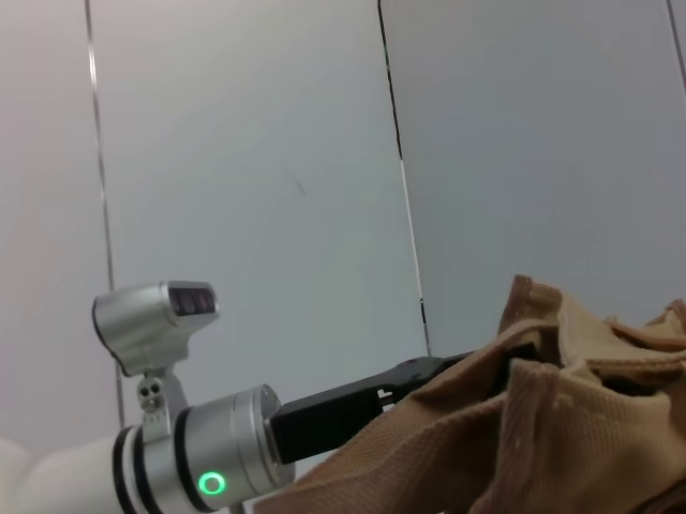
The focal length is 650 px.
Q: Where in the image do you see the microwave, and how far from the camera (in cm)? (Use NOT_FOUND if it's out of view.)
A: NOT_FOUND
Q: At which pixel can you see the pale grey panelled wall, and how far away, in cm? (Use NOT_FOUND if it's out of view.)
A: (269, 161), 80 cm
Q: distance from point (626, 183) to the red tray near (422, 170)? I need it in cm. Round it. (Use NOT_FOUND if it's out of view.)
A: NOT_FOUND
